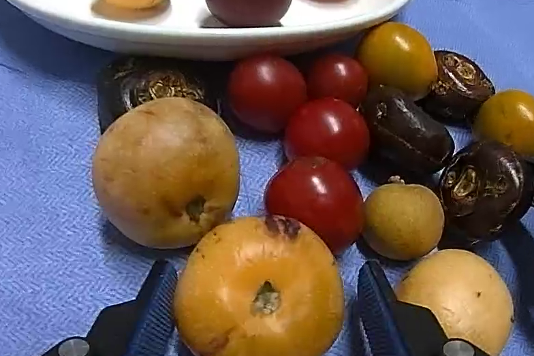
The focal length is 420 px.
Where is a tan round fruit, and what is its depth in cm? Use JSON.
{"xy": [167, 158], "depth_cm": 10.6}
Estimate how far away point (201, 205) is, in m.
0.117
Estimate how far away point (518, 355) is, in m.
0.124
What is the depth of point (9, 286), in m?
0.112
